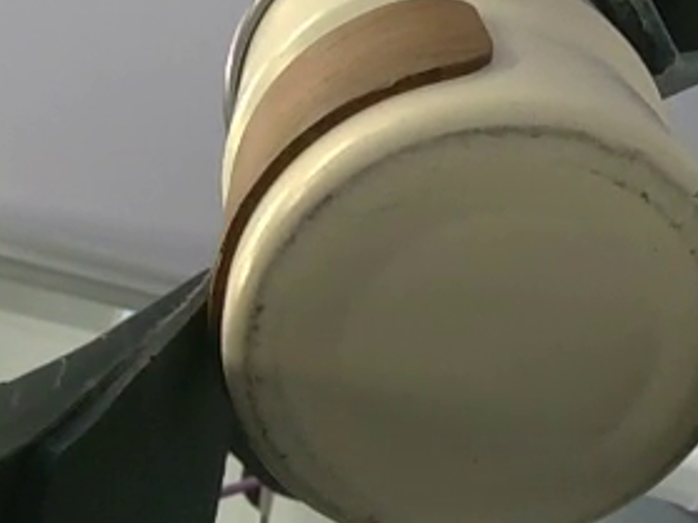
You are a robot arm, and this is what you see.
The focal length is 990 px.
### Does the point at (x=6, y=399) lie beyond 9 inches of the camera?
Nope.

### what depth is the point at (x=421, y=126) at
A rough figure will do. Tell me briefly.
Depth: 4 inches.

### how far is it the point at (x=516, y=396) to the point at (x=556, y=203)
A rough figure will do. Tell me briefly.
Around 1 inch, point to point.

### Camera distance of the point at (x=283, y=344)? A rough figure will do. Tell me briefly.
The camera is 4 inches from the point at (x=283, y=344).

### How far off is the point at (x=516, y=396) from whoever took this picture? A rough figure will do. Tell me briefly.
That's 5 inches.

